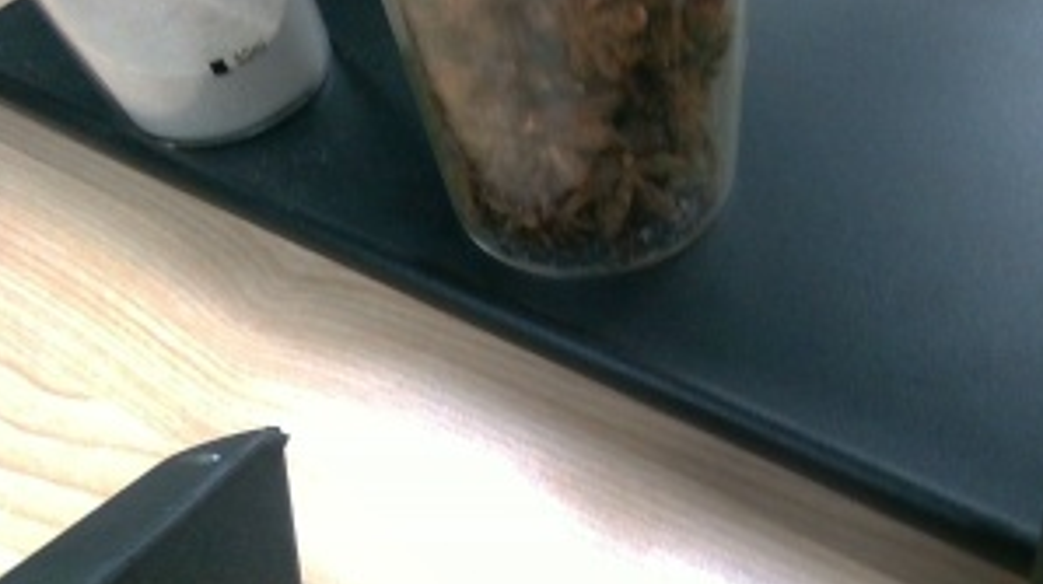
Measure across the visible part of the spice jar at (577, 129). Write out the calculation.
Physical span: about 6.0 cm
Edge pixels: (428, 129), (733, 129)
Span in pixels = 733 - 428 = 305 px
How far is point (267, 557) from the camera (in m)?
0.081
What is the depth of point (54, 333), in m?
0.177
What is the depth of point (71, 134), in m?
0.199
